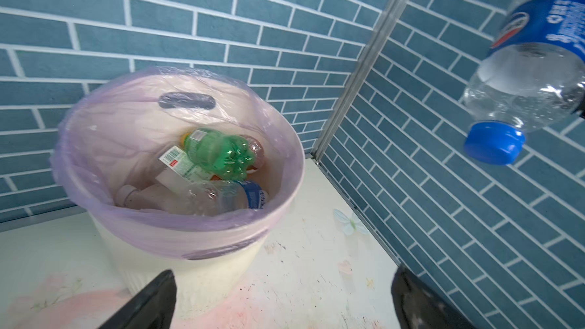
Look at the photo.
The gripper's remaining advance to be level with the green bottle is 22.8 cm.
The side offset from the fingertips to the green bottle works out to 8.5 cm left.
